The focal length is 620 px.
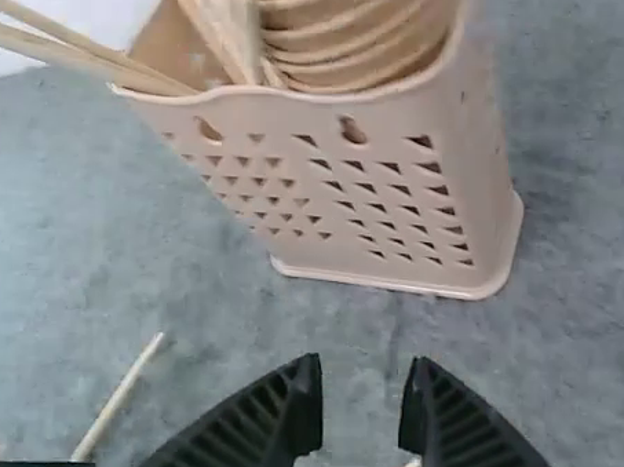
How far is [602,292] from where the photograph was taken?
282 millimetres

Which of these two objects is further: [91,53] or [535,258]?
[535,258]

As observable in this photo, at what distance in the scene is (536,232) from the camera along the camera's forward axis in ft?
1.014

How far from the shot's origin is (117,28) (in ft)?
1.939

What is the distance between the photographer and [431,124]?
8.07 inches

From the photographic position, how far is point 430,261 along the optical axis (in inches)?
11.79

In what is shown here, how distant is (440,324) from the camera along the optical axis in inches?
12.17

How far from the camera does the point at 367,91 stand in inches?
8.01

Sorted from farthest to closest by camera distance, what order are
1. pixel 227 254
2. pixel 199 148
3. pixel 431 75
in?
pixel 227 254 → pixel 199 148 → pixel 431 75

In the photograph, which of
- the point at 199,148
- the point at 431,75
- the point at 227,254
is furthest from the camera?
the point at 227,254

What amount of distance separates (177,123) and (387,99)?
9.5cm

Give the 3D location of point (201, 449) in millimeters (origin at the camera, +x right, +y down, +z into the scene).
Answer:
(-17, 34, 99)

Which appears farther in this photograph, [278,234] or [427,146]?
[278,234]

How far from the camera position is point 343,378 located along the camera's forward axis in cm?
31.9

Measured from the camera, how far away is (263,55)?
0.704ft

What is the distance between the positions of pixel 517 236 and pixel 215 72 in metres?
0.164

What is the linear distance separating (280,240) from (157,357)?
4.55 inches

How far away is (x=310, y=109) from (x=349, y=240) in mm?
103

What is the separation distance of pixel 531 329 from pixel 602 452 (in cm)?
6.1

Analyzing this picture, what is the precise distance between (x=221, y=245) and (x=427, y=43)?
0.228 m

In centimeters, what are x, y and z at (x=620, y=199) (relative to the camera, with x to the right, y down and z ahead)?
(15.0, -1.7, 29.9)

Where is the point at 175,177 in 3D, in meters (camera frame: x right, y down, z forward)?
(-0.097, -0.040, 0.456)
